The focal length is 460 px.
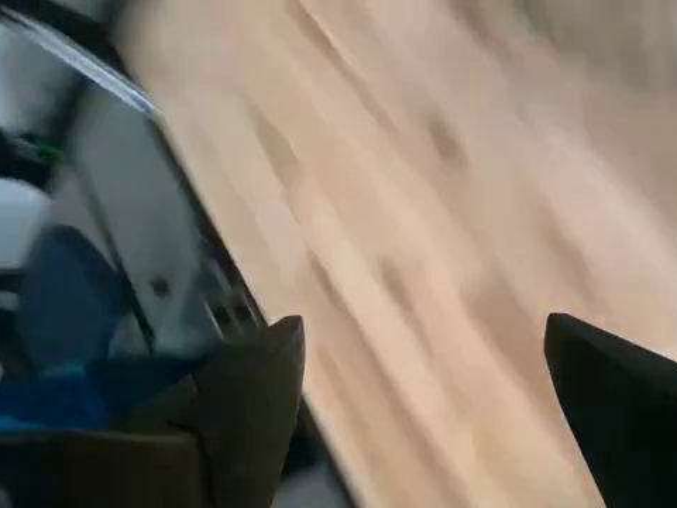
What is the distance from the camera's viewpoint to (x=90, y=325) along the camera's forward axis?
4.412 ft

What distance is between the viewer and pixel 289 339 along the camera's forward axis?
9.1 centimetres

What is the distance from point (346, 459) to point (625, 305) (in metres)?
0.264

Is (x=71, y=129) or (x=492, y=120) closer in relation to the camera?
(x=492, y=120)

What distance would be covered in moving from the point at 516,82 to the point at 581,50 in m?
0.045

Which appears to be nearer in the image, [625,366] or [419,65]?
[625,366]

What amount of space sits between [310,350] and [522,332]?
0.199m

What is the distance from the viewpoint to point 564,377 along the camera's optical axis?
0.091 metres

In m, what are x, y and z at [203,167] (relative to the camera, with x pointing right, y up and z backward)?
(-0.150, 0.098, -0.533)

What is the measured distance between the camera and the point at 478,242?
1.060 feet

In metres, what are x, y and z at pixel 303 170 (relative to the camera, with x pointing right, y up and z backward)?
(-0.031, 0.079, -0.435)

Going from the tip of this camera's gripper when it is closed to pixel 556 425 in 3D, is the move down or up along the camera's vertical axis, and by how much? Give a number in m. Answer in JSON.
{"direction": "down", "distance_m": 0.095}

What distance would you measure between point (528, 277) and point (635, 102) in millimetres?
127

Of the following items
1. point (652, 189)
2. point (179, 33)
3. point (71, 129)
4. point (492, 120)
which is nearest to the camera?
point (652, 189)

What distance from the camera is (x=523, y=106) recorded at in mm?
302

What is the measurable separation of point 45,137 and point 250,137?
0.440 meters

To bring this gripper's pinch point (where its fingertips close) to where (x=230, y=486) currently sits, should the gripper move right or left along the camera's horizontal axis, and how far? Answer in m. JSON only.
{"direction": "left", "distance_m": 0.038}

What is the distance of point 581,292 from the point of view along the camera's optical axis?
27.8cm

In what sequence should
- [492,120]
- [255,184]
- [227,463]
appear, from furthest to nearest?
1. [255,184]
2. [492,120]
3. [227,463]

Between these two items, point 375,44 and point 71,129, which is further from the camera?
point 71,129

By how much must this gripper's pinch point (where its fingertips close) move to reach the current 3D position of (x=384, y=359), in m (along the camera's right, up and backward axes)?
(0.016, -0.068, -0.268)

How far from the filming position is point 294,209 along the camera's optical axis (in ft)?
1.452

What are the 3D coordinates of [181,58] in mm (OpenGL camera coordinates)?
(-184, 231, -561)

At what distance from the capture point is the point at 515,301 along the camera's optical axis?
1.003ft

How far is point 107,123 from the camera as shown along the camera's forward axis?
2.225 feet

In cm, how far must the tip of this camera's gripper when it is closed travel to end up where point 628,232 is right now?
22.0

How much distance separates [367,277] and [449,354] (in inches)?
3.74
